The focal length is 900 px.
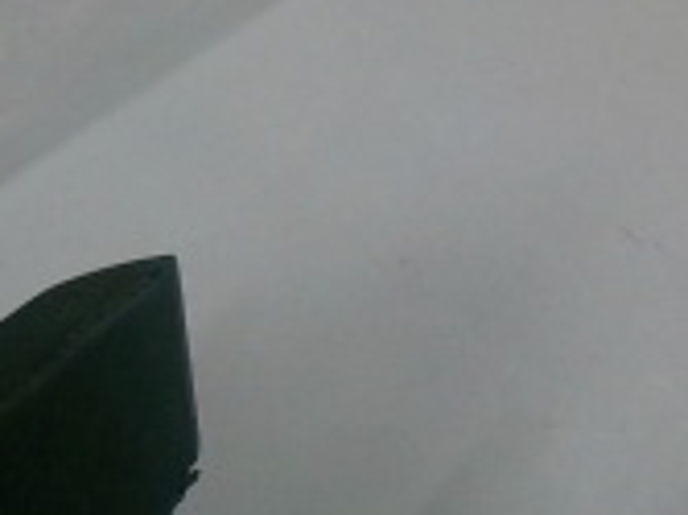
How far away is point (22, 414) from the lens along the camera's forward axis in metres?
0.069

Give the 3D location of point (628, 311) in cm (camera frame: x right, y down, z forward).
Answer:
(5.0, 0.9, 15.1)

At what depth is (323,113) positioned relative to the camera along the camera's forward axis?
0.606 ft

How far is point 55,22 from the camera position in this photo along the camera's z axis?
8.08 inches

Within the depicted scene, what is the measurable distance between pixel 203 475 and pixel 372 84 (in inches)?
3.44

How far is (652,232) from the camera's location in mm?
161

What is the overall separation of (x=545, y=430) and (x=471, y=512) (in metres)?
0.018

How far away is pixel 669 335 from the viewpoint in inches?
5.80

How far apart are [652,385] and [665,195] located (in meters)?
0.042

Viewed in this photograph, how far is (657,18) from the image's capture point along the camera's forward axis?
0.197 m

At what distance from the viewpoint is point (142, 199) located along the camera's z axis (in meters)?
0.174

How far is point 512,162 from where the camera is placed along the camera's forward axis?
0.569 feet

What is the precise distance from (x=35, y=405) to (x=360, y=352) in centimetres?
8.5

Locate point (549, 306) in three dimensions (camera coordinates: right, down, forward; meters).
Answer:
(0.036, 0.009, 0.153)

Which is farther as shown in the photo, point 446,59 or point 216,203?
point 446,59

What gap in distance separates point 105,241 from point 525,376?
0.077m

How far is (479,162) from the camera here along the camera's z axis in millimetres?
174

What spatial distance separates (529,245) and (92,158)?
83 millimetres

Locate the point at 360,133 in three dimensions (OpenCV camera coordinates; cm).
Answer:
(0.4, -2.5, 18.0)
